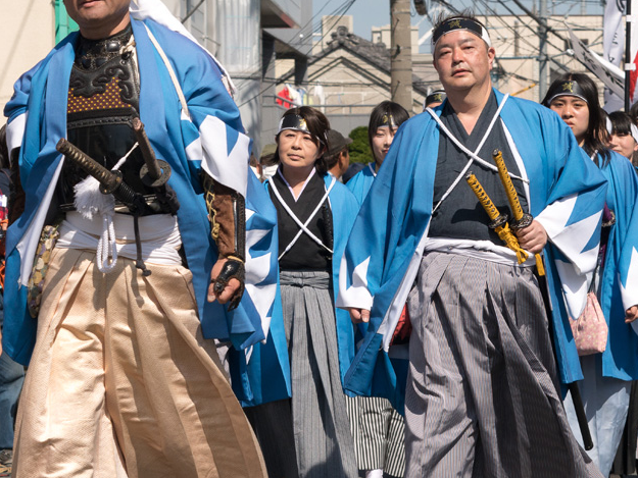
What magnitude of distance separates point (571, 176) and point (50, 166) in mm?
2216

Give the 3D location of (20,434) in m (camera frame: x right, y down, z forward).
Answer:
(-0.88, 0.58, 4.36)

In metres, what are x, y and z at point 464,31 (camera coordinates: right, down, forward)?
(0.56, -0.80, 5.80)

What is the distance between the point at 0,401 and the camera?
888 centimetres

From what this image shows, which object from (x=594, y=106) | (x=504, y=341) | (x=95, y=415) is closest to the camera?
(x=95, y=415)

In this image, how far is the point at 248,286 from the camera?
4.85 m

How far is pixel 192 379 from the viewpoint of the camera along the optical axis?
4.54m

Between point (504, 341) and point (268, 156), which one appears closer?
point (504, 341)

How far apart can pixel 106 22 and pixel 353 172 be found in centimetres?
423

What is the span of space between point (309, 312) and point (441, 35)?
1824 millimetres

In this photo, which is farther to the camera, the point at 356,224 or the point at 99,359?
the point at 356,224

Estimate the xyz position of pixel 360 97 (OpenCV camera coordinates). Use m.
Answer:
(1.86, -6.31, 66.59)

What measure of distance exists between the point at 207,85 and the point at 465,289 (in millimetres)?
1450

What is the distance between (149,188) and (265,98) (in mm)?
32731

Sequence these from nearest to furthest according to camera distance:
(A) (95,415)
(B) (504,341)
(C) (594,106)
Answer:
1. (A) (95,415)
2. (B) (504,341)
3. (C) (594,106)

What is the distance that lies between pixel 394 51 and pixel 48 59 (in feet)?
49.7

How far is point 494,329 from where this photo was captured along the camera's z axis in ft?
18.4

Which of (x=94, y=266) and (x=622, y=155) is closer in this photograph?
(x=94, y=266)

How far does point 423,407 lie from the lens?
220 inches

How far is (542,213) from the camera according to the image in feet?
19.1

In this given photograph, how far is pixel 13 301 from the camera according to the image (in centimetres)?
472

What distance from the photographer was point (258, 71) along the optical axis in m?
32.1

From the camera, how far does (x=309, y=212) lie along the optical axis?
7.24 metres
